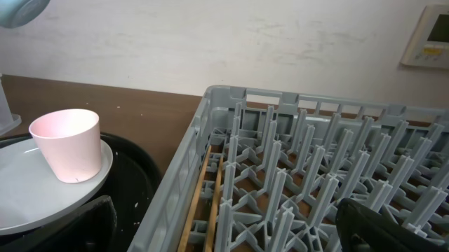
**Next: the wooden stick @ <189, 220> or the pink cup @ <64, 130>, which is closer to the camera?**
The wooden stick.

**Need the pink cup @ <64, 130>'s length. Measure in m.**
Best guess, 0.100 metres.

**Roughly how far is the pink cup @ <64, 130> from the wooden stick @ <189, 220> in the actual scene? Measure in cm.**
Looks like 22.1 centimetres.

